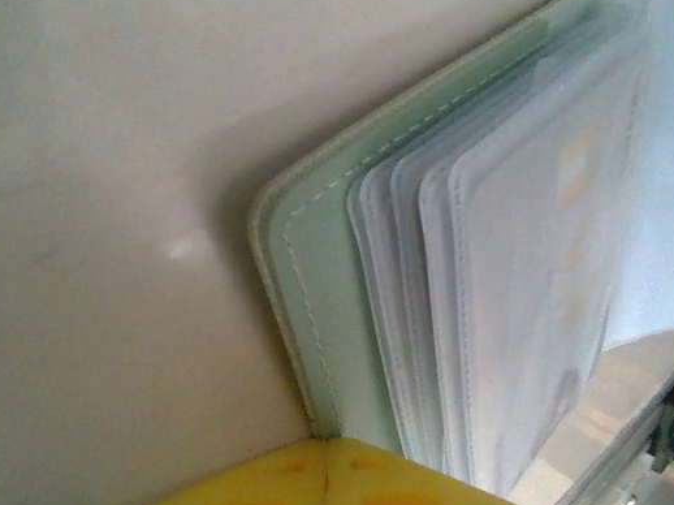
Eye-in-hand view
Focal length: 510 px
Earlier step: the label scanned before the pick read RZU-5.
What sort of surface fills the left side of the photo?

It is a plain, pale, off-white surface.

Need depth of the pale matte table located at (72, 220) from the camera.

4.9 centimeters.

Checking: how far is the point located at (592, 496) from my camera right now?

25.5 centimeters.

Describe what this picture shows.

A pale green stitched holder with several translucent plastic sleeves lies open on a pale surface, with yellow gripper fingers at the bottom edge of the view.

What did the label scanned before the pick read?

RZU-5

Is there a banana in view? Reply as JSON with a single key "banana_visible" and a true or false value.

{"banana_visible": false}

